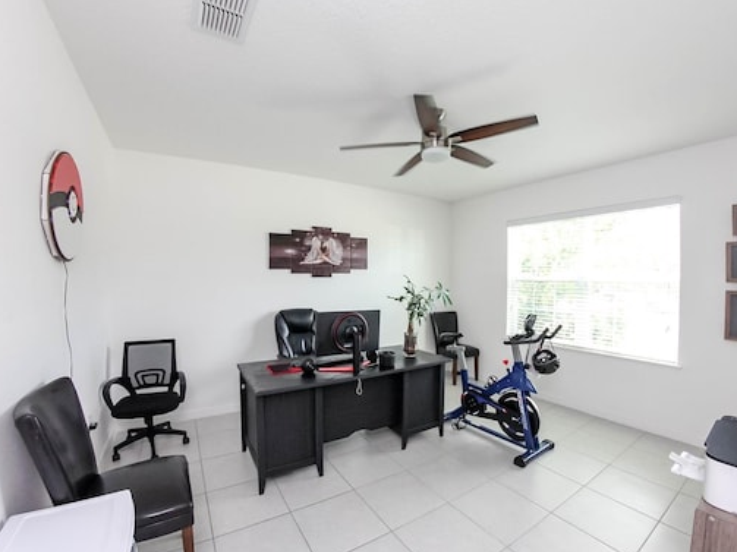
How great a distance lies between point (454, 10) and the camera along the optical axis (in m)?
1.48

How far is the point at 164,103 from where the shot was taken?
231 cm

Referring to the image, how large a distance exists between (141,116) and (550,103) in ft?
9.64

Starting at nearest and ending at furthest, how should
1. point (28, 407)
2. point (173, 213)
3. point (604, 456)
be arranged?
point (28, 407)
point (604, 456)
point (173, 213)

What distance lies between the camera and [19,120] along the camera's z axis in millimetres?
1308

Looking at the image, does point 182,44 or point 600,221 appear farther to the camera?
point 600,221

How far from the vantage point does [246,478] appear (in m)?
2.34

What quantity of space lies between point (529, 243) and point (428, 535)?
3494mm

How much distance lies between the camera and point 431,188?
4368 mm

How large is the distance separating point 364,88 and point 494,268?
10.4 ft

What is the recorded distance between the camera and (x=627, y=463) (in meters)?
2.49

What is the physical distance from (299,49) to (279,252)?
7.63ft

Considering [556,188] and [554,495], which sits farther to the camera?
[556,188]

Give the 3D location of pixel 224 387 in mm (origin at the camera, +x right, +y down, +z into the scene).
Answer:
(-1530, 1203, 3501)

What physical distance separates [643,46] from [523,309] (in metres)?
3.08

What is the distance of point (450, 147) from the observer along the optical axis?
223cm

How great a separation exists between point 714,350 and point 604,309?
0.89 metres

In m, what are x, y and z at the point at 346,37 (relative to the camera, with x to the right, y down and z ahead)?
(-0.10, -1.18, 1.65)

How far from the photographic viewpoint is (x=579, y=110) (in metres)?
2.29

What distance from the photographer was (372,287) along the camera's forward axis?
440 cm

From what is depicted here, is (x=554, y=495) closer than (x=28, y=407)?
No

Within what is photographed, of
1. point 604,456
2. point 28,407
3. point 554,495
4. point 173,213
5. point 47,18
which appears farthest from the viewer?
point 173,213

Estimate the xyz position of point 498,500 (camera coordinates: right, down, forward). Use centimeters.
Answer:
(87, 149, 209)
